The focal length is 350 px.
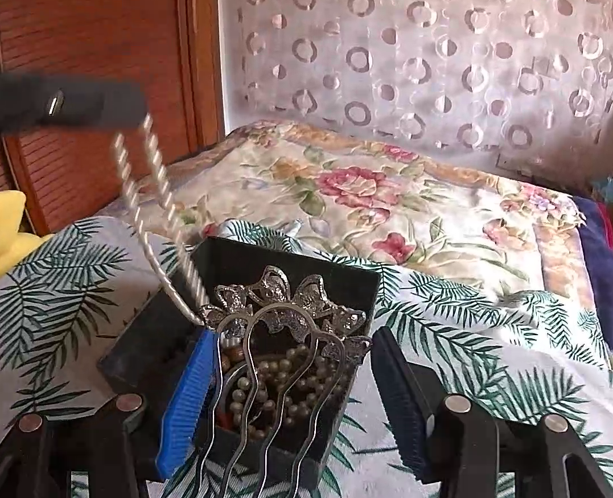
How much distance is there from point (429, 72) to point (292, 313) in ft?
6.204

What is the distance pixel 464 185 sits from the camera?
1080 millimetres

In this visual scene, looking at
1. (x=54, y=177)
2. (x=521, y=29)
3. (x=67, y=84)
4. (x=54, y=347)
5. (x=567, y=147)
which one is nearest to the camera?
(x=67, y=84)

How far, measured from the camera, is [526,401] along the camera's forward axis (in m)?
0.194

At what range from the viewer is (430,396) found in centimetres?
8.1

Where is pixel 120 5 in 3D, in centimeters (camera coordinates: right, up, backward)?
(-53.6, 71.6, -73.7)

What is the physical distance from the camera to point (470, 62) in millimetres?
1490

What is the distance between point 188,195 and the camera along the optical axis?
0.881 m

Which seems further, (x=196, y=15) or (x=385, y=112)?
(x=385, y=112)

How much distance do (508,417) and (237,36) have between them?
7.475ft

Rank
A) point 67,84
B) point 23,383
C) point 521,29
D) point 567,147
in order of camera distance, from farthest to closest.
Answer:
point 567,147, point 521,29, point 23,383, point 67,84

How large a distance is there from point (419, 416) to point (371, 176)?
1080mm

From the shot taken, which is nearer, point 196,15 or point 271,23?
point 196,15

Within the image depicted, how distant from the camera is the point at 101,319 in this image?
0.253 m

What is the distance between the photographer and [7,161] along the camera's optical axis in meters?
0.606

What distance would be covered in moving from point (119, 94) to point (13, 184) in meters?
0.866

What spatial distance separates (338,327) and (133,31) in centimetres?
112.3

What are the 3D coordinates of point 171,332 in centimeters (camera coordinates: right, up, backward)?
(-9.0, -5.6, -21.8)

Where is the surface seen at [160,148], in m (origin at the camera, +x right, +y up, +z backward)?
(-0.509, 0.353, -1.115)

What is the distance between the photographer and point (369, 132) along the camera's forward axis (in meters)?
1.948

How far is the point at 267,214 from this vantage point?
890mm

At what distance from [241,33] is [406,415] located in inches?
89.76

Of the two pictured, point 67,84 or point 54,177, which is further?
point 54,177
